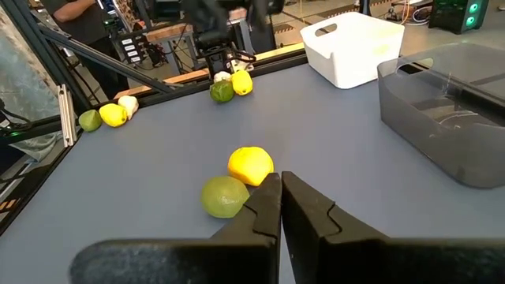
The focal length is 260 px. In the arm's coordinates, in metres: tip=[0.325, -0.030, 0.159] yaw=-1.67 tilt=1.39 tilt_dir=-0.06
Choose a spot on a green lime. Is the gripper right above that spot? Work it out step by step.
Green lime: at (225, 193)
Where the gripper would land: below the picture
Error right in the picture ≈ -0.066 m
Error up in the picture ≈ 0.135 m
Picture right, in the arm's axes = (cos(yaw), sin(yaw)) = (cos(-1.67), sin(-1.67)) = (-0.099, -0.995)
Picture up, in the arm's axes = (-sin(yaw), cos(yaw)) = (0.995, -0.099)
Move = error right × picture right + error up × picture up = -0.066 × (-0.099, -0.995) + 0.135 × (0.995, -0.099) = (0.141, 0.052) m
New position = tip + move = (0.325, -0.030) + (0.141, 0.052) = (0.466, 0.022) m
Distance to move = √(0.141² + 0.052²) = 0.150 m
Lined up (within 0.02 m)? 0.150 ≥ 0.02, so no
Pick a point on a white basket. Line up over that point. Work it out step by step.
White basket: at (346, 52)
Where the gripper would land: below the picture
Error right in the picture ≈ 0.151 m
Error up in the picture ≈ 0.393 m
Picture right, in the arm's axes = (cos(yaw), sin(yaw)) = (cos(-1.67), sin(-1.67)) = (-0.099, -0.995)
Picture up, in the arm's axes = (-sin(yaw), cos(yaw)) = (0.995, -0.099)
Move = error right × picture right + error up × picture up = 0.151 × (-0.099, -0.995) + 0.393 × (0.995, -0.099) = (0.376, -0.189) m
New position = tip + move = (0.325, -0.030) + (0.376, -0.189) = (0.701, -0.219) m
Distance to move = √(0.376² + (-0.189)²) = 0.421 m
Lined up to begin with (within 0.02 m)? 0.421 ≥ 0.02, so no
